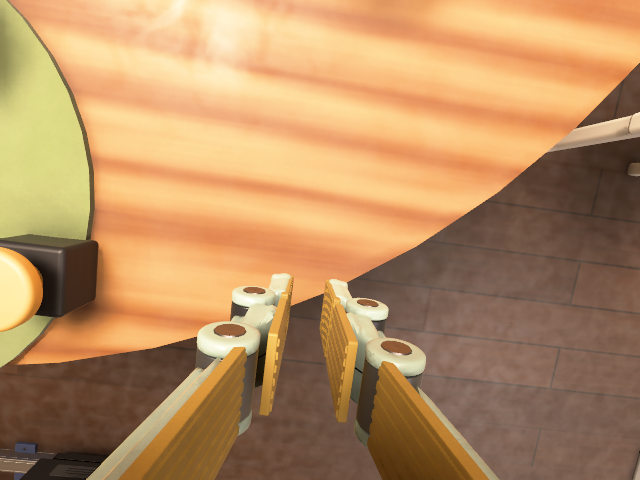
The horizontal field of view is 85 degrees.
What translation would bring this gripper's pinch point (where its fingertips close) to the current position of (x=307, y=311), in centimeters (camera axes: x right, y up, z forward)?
(-3.1, -17.4, 86.6)

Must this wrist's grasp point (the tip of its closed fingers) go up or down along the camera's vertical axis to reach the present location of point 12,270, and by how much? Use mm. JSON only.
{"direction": "up", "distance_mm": 24}

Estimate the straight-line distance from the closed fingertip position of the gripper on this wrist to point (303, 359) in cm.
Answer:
94.5

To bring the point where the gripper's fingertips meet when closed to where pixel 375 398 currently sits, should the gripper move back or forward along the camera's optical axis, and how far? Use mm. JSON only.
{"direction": "back", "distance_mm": 81}

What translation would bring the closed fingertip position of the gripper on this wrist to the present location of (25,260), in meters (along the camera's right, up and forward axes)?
(-0.172, 0.029, 0.018)

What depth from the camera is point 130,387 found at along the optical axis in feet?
3.513

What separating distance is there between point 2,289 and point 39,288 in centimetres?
1.7

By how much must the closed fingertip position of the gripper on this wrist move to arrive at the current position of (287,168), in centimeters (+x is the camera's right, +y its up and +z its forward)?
(-1.8, 9.7, 7.8)

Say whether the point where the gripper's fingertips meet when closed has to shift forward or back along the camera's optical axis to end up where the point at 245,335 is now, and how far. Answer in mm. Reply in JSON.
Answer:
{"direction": "back", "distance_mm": 77}

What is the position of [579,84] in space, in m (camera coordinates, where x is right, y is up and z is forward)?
(0.202, 0.121, 0.274)

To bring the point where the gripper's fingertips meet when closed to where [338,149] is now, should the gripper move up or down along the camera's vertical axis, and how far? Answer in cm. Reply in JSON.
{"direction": "up", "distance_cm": 11.2}

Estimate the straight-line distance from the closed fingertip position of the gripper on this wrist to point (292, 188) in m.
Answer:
0.115

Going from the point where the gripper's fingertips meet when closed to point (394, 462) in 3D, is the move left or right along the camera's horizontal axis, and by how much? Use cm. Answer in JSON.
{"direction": "right", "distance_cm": 2.8}

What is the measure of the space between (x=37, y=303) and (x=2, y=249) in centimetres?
3.8

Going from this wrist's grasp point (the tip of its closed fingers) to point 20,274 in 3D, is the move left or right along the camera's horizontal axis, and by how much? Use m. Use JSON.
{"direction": "left", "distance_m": 0.169}

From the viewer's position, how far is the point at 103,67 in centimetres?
25.8

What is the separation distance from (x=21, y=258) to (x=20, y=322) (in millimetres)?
39

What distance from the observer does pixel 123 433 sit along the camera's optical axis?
3.576 feet

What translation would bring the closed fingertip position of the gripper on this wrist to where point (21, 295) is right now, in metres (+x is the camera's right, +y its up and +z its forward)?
(-0.170, 0.009, 0.013)

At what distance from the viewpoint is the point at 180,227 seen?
10.86 inches
